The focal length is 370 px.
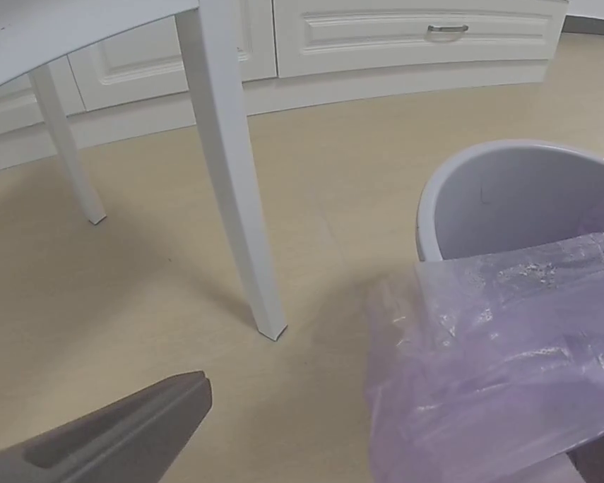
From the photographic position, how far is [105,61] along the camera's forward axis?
0.615m

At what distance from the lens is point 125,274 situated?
50.2 centimetres

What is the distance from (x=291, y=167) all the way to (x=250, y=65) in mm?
245

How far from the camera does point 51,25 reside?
0.118 metres

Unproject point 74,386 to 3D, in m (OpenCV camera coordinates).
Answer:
(-0.269, 0.171, 0.392)

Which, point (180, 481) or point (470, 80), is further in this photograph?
point (470, 80)

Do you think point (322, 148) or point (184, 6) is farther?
point (322, 148)

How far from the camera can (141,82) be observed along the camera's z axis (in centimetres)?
66.4

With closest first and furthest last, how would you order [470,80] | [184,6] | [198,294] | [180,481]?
[184,6]
[180,481]
[198,294]
[470,80]

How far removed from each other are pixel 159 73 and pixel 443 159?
575 millimetres

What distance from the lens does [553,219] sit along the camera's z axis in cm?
28.4

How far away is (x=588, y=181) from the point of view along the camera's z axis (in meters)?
0.247

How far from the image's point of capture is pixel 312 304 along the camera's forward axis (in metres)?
0.451

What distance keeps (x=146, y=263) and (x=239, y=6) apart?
19.15 inches

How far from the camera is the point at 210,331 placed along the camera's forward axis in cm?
43.5

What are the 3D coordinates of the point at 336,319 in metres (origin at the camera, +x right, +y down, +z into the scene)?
(0.040, 0.094, 0.435)

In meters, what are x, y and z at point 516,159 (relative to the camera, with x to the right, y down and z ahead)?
(0.173, -0.065, 0.259)

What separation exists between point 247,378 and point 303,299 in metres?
0.117

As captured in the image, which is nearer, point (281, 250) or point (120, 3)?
point (120, 3)

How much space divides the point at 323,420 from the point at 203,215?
355mm

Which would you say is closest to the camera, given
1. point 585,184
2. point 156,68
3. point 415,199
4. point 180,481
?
point 585,184

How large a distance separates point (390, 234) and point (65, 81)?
669 mm

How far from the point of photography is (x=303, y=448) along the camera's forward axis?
33.8cm
